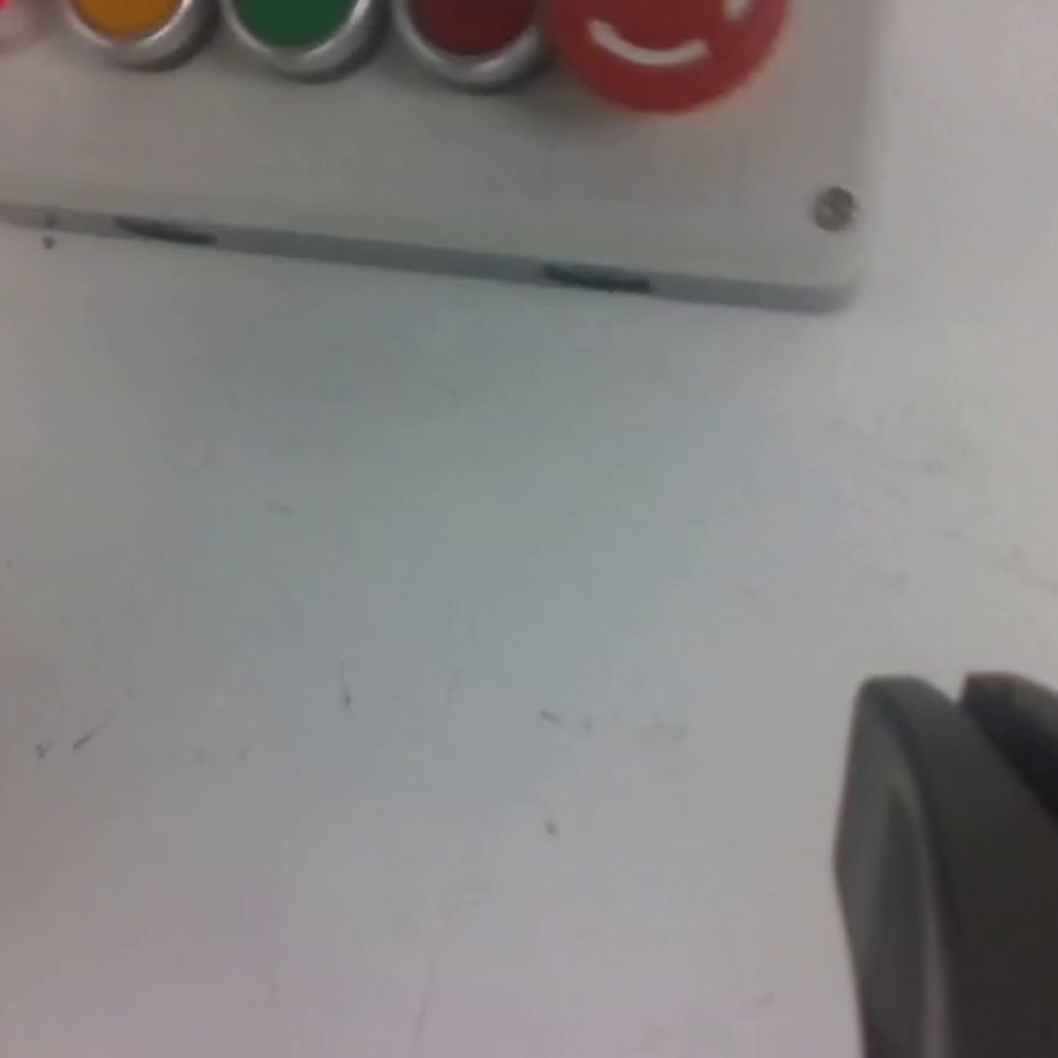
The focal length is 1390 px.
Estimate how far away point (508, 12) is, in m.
0.248
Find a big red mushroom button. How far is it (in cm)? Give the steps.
Position in the image: (662, 31)
Endpoints: (554, 32), (780, 32)
Size in pixels = 780 - 554 = 226 px
True size: about 3.7 cm
Distance from the camera = focal length * true size / size in pixels = 1390 * 3.7 / 226 = 22.8 cm
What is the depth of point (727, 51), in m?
0.231
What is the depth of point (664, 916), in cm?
30.9
